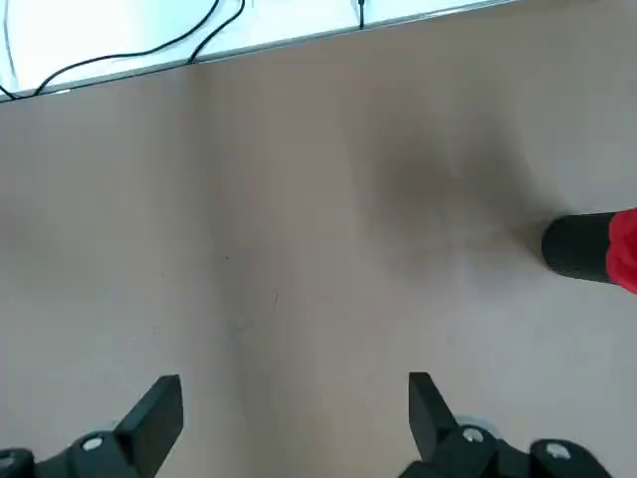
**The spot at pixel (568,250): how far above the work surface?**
7.8 centimetres

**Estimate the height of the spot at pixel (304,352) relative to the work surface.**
0.0 centimetres

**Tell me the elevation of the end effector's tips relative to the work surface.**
43.3 centimetres

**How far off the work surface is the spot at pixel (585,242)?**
12.0 centimetres

